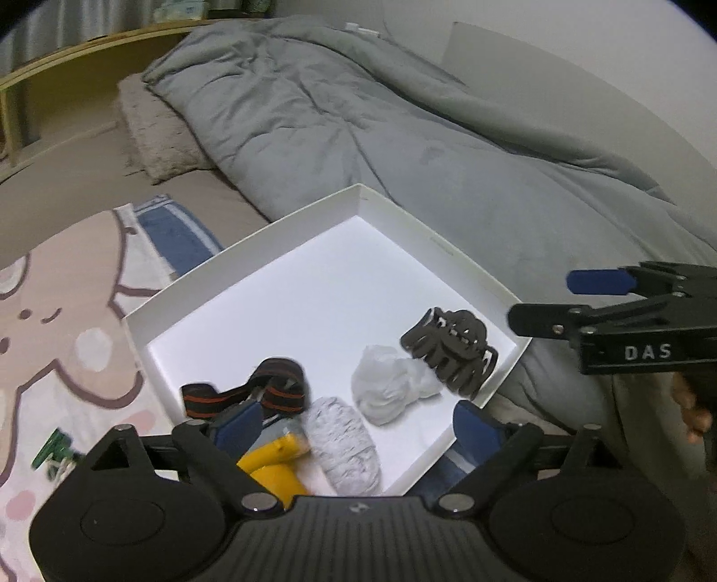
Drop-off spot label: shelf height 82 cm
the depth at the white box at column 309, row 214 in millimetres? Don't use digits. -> three hundred sixty-eight millimetres
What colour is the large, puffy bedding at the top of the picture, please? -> The large, puffy bedding is grey.
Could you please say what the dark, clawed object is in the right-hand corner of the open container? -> It looks like a dark brown hair claw clip.
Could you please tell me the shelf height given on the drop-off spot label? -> The shelf height given is 82 cm.
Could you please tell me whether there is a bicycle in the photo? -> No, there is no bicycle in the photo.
